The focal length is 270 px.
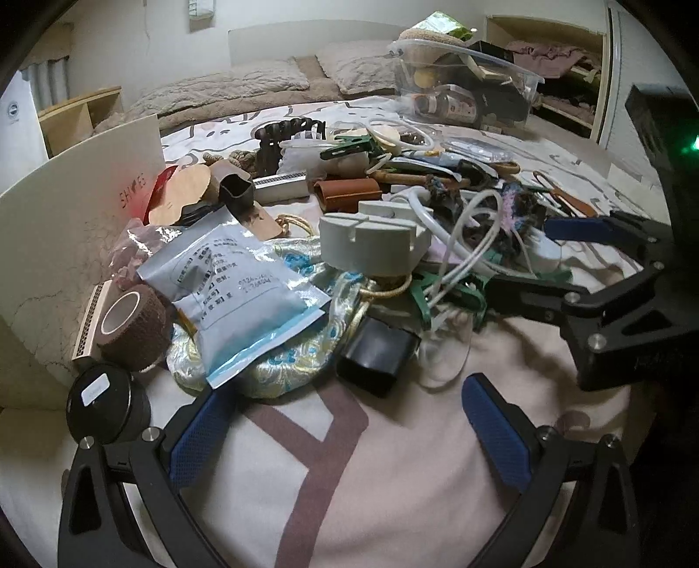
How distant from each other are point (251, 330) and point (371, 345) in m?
0.054

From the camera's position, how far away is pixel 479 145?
0.829 feet

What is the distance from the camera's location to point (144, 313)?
10.1 cm

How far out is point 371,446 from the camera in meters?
0.086

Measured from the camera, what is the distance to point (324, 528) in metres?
0.065

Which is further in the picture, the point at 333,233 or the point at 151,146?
the point at 151,146

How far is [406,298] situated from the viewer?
121 mm

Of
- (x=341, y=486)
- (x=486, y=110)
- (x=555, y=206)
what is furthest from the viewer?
(x=486, y=110)

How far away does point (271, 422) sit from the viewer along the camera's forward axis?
0.305ft

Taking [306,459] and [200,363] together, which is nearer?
[306,459]

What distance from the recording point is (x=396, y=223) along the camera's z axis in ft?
0.366

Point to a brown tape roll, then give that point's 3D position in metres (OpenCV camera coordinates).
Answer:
(130, 328), at (-0.099, 0.013, 0.093)

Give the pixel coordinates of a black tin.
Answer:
(104, 406)

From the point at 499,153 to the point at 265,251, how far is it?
28.4 cm

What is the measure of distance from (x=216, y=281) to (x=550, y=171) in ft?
1.673

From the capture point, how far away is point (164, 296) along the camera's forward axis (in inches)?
4.62

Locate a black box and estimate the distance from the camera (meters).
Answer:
[375, 354], 0.092 meters

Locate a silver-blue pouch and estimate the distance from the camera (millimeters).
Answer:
[245, 297], 115 millimeters

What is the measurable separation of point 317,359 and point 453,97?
0.639m

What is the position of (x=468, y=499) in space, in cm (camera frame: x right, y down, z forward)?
(4.3, 7.1, 6.8)

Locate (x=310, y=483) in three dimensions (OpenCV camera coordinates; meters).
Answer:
(-0.012, 0.064, 0.077)
